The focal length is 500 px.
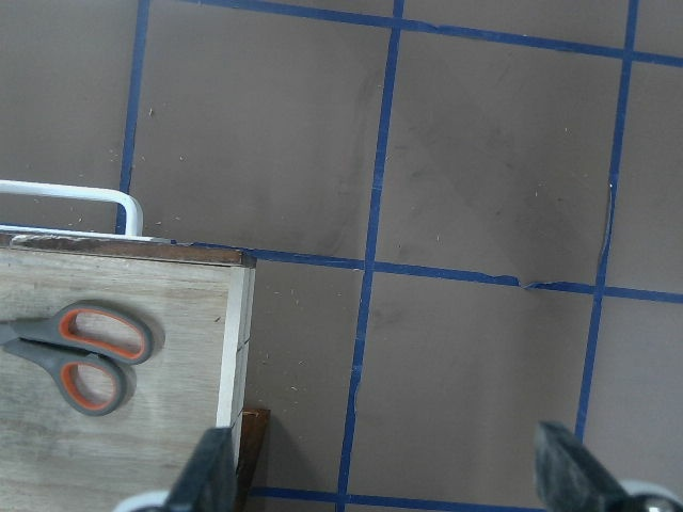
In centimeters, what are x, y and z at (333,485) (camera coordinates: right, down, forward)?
(-0.9, 23.1, 50.2)

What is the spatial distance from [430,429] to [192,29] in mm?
459

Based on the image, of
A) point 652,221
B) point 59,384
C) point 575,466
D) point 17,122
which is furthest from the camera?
point 652,221

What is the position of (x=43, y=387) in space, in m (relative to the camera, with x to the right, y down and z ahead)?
(-0.221, 0.096, 0.364)

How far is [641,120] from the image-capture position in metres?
0.498

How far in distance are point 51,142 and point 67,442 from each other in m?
0.281

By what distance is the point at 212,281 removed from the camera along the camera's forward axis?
0.370 meters

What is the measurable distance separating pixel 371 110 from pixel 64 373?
0.348 metres

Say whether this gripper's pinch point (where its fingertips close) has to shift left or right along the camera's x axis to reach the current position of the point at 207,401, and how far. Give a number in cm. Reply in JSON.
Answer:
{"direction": "left", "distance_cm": 11.3}

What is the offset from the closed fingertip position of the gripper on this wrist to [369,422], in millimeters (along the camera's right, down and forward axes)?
(15, 109, 340)

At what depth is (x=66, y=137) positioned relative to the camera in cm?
47.4

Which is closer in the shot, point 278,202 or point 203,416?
point 203,416

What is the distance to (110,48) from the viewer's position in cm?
47.2

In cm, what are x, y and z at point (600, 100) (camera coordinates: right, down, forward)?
(25.8, -15.8, 49.6)

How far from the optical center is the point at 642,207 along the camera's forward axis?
0.503 meters

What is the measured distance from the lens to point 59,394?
364 millimetres

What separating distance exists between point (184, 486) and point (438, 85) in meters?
0.454

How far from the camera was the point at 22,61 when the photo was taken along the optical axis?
1.538 feet

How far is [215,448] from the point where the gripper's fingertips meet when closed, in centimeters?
5.5

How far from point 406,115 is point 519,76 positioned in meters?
0.120

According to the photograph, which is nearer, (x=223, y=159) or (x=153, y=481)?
(x=153, y=481)

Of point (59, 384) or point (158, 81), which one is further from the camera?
point (158, 81)

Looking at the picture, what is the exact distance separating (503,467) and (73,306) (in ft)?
1.413

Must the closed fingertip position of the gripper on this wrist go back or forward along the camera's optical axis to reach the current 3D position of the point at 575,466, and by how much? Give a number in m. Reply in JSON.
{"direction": "back", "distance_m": 0.040}

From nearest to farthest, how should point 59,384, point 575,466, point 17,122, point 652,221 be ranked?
point 575,466, point 59,384, point 17,122, point 652,221

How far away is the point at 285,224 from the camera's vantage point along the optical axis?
487 millimetres

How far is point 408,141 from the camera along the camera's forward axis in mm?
489
